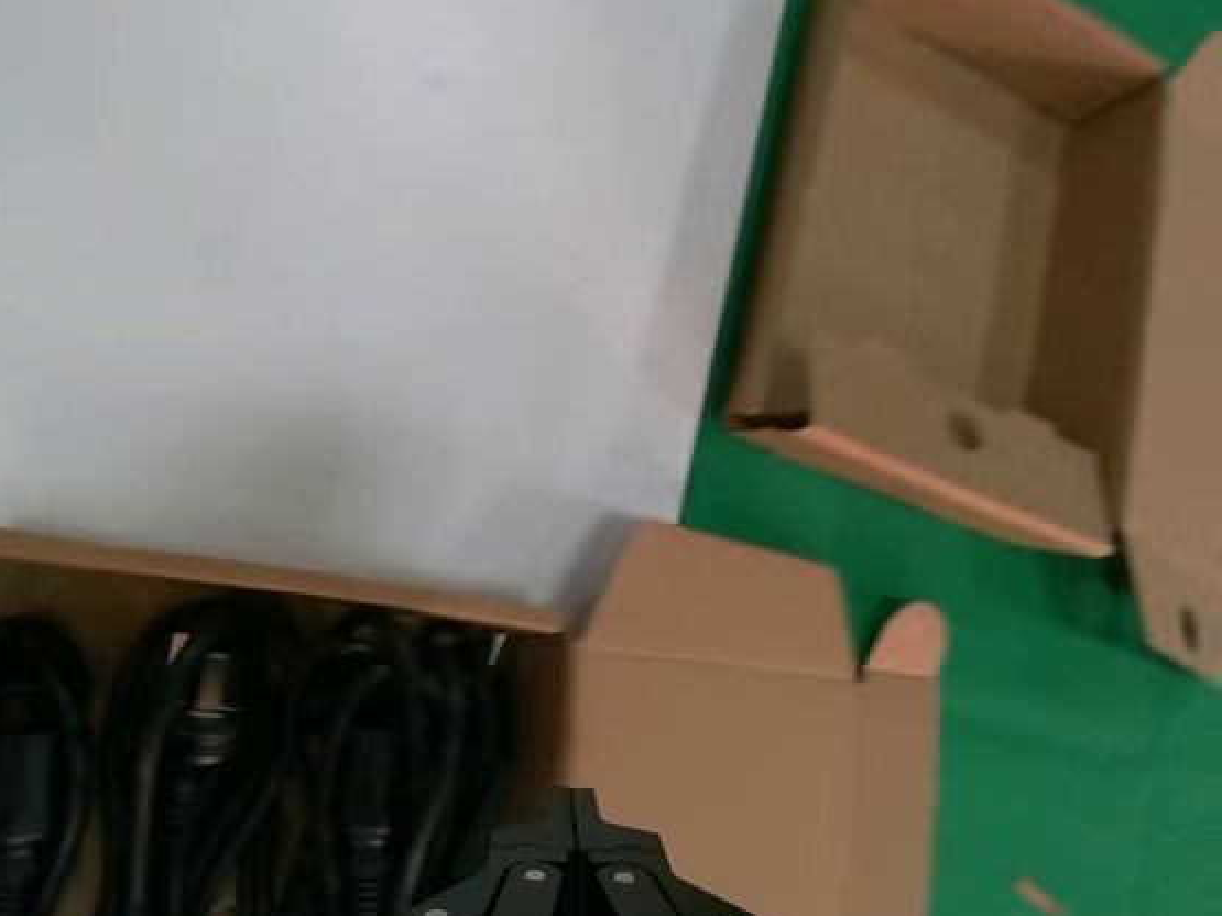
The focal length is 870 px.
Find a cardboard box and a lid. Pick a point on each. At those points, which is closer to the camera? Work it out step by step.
Cardboard box: at (729, 729), depth ~ 33.7 cm
Lid: at (1170, 522), depth ~ 41.7 cm
Compare the depths: 33.7 < 41.7
Answer: cardboard box
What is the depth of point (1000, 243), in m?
0.447
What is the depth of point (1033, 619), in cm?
43.4
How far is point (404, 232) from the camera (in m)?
0.329
